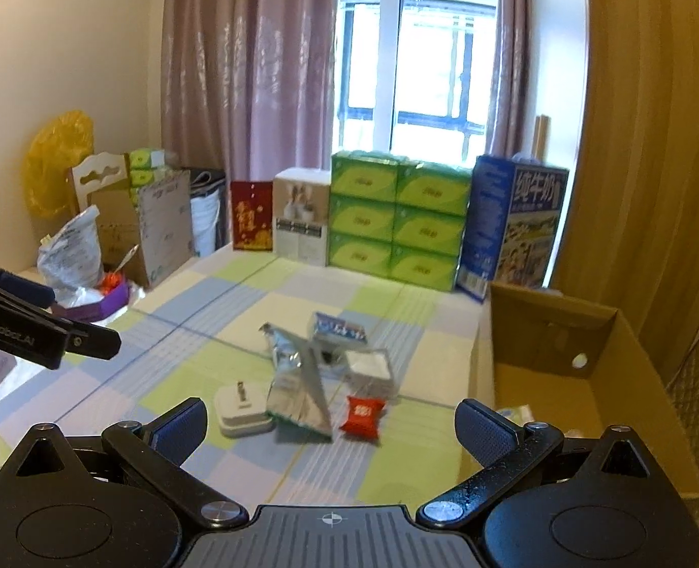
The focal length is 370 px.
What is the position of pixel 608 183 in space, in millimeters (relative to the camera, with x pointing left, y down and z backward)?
(-557, -226, -661)

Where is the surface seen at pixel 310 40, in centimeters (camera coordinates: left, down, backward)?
(15.6, -107.6, -142.6)

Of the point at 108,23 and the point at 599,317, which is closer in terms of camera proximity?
the point at 599,317

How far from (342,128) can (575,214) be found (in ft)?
4.39

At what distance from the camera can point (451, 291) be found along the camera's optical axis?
0.74 meters

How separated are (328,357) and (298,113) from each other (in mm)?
1392

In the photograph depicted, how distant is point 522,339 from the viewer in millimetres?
510

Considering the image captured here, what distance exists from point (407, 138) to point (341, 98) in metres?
0.38

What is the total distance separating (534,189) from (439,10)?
1.59 meters

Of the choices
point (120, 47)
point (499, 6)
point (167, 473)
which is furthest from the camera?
point (120, 47)

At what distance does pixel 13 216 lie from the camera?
3.829 ft

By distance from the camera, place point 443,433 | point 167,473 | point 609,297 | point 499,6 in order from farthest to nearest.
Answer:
point 499,6 > point 609,297 > point 443,433 > point 167,473

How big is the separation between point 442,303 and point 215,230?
4.503 ft

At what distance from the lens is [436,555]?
4.5cm

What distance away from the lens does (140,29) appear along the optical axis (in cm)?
154.5

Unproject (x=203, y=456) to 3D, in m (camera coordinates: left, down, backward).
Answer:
(0.154, 0.182, -0.353)

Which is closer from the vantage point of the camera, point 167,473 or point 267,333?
point 167,473

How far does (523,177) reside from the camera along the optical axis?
60.6 cm

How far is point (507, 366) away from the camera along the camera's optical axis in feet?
1.74

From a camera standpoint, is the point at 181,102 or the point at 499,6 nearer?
the point at 499,6

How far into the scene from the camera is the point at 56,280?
1.00m

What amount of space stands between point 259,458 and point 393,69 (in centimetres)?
174.4

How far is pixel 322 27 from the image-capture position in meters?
1.39
